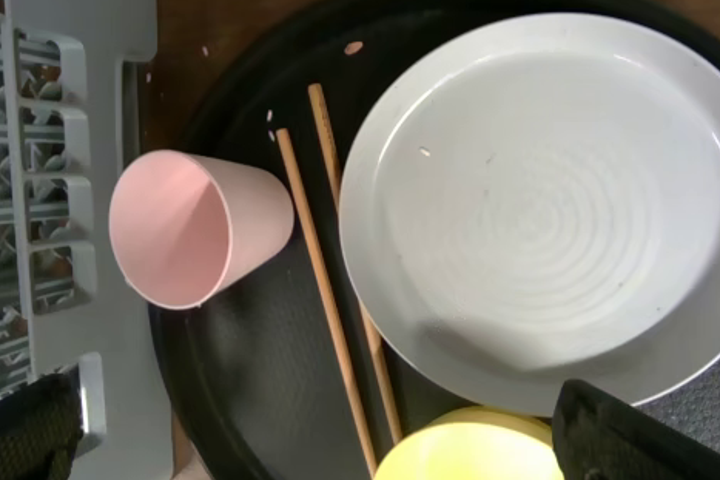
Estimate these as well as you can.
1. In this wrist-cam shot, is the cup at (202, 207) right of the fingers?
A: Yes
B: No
B: No
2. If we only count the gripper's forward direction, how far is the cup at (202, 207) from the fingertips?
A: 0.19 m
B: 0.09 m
A: 0.19 m
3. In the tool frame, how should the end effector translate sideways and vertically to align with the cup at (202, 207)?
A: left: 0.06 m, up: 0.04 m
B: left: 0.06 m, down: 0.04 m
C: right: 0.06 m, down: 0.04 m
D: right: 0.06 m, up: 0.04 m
B: left: 0.06 m, down: 0.04 m
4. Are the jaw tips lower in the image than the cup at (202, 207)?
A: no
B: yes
B: yes
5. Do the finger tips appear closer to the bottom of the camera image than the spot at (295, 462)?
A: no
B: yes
A: no
